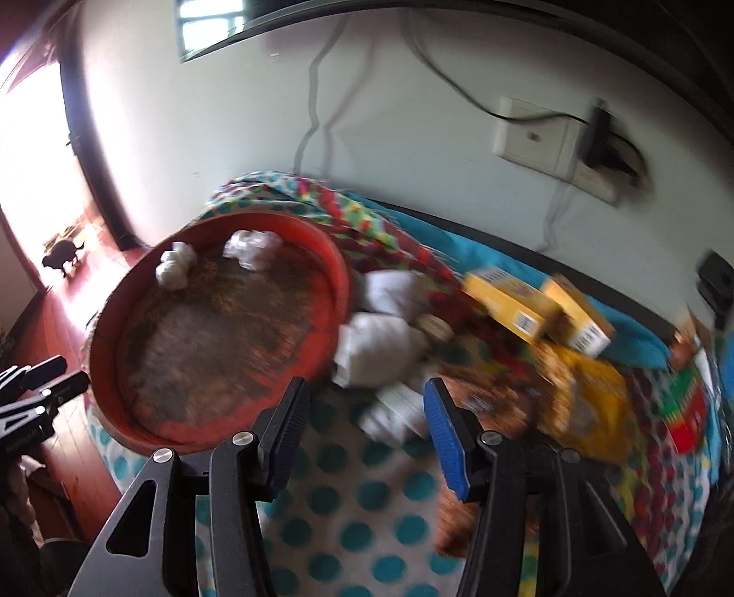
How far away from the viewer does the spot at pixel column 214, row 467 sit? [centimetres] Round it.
6
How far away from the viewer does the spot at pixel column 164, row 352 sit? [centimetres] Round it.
25
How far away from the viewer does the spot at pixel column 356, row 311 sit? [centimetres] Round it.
24
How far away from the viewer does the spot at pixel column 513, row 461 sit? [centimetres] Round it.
6
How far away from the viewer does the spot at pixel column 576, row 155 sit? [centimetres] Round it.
23
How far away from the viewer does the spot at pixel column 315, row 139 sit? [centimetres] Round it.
41
